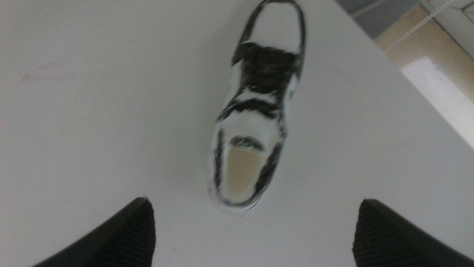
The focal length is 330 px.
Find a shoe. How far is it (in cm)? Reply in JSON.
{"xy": [269, 54], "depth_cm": 22.9}
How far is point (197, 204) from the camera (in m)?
0.270
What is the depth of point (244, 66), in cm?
23.1
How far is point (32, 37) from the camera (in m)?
0.286
